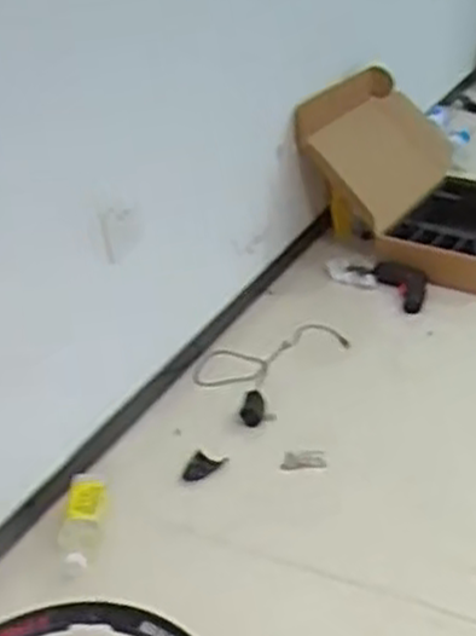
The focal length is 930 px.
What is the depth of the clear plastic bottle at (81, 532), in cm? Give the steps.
Opposite edges: (89, 474), (70, 577)
Physical span ≈ 14.9 cm
Span in pixels = sqrt((89 - 70)^2 + (577 - 474)^2) = 105 px
Distance from the camera = focal length * physical span / span in pixels = 930 * 14.9 / 105 = 132.0 cm
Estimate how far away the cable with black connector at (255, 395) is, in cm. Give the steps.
Opposite edges: (239, 417), (338, 331)
Physical span ≈ 24.5 cm
Span in pixels = sqrt((338 - 239)^2 + (417 - 331)^2) = 131 px
Distance from the camera = focal length * physical span / span in pixels = 930 * 24.5 / 131 = 173.9 cm
